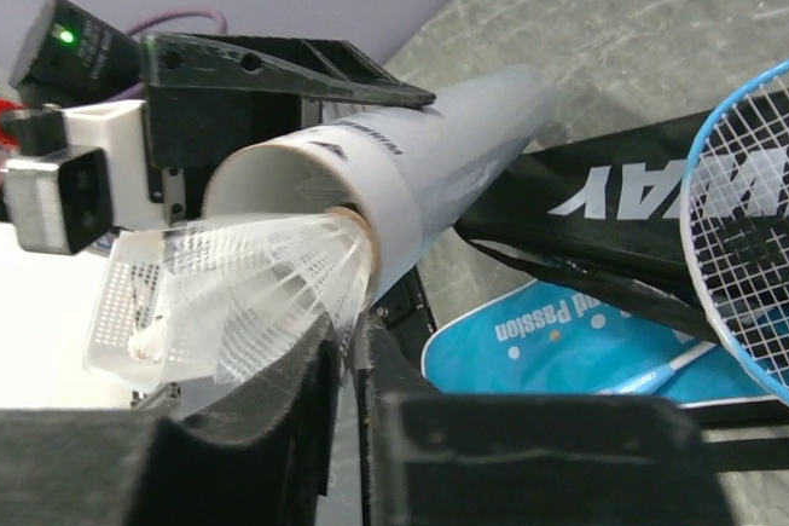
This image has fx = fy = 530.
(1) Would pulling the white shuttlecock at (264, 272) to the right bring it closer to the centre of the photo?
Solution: yes
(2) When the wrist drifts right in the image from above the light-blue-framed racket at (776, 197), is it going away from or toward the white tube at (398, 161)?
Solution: away from
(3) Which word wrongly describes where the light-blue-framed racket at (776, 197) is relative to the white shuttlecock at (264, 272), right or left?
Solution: left
